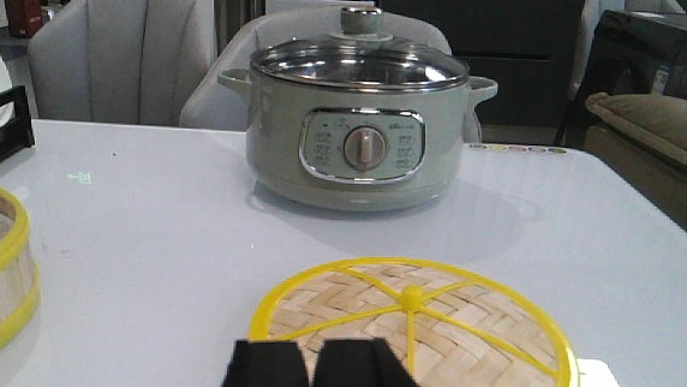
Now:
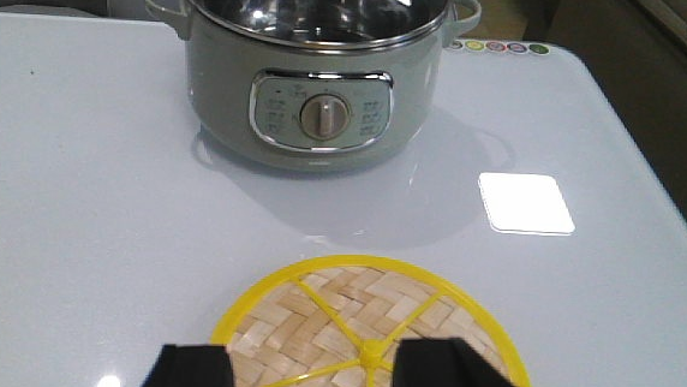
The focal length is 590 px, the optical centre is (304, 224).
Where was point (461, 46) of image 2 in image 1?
[485, 147]
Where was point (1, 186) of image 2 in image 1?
[81, 216]
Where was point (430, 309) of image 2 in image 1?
[467, 287]
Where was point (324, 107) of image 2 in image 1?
[365, 138]
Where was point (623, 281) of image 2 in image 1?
[659, 294]
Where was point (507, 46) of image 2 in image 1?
[528, 148]
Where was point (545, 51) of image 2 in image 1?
[564, 152]
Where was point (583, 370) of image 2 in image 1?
[626, 352]
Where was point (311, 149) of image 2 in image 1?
[354, 180]
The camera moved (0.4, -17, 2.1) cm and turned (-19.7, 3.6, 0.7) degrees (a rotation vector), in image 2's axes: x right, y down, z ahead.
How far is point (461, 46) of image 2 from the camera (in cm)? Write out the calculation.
Match in image 1: (485, 147)
Lens distortion: small
Corrected for the turn = (485, 147) rotated by (19.7, -3.6, -0.7) degrees = (460, -77)
Shift in y = -77 - 46 = -123 px
Pixels from centre = -77 - 224 = -301 px
Depth = (focal length * move down - pixels from centre * move ahead) / shift = (590 * (-17) - (-301) * 2.1) / (-123) = (-10030 - (-632.1)) / (-123) = -9397.9 / (-123) = 76.4 cm
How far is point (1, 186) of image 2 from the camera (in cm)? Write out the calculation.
Match in image 1: (81, 216)
Lens distortion: small
Corrected for the turn = (81, 216) rotated by (19.7, -3.6, -0.7) degrees = (19, 4)
Shift in y = 4 - 186 = -182 px
Pixels from centre = 4 - 224 = -220 px
Depth = (focal length * move down - pixels from centre * move ahead) / shift = (590 * (-17) - (-220) * 2.1) / (-182) = (-10030 - (-462)) / (-182) = -9568 / (-182) = 52.6 cm
